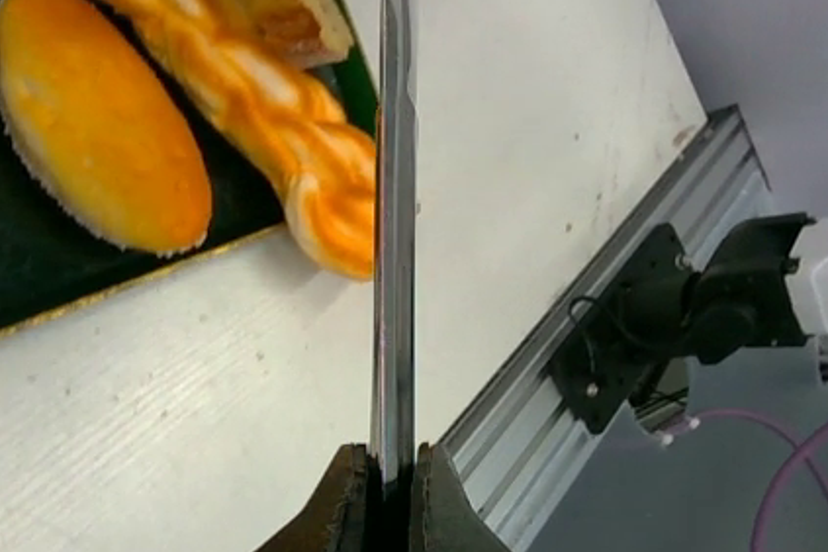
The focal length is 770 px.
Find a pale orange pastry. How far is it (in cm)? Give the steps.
Pixel: (100, 136)
Endpoints: (32, 171), (157, 77)
Size in the image = √((157 − 32)² + (171 − 77)²) = 156 px
Physical size ≈ 6.3 cm
Distance = focal length × physical size / size in the image = 770 × 6.3 / 156 = 31.1 cm
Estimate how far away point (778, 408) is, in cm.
76.3
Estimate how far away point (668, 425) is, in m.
0.625
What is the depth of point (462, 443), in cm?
48.3
